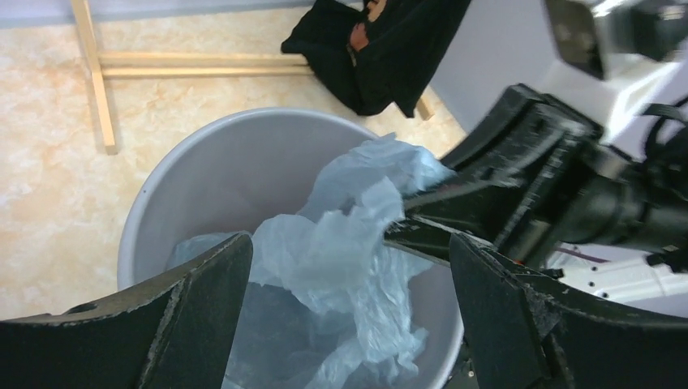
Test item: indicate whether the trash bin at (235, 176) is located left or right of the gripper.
The answer is left.
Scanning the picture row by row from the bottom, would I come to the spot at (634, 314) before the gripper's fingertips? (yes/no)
Yes.
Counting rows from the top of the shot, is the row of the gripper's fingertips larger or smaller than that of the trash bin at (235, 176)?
The row number is larger for the gripper's fingertips.
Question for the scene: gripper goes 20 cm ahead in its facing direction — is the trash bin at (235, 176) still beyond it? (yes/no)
no
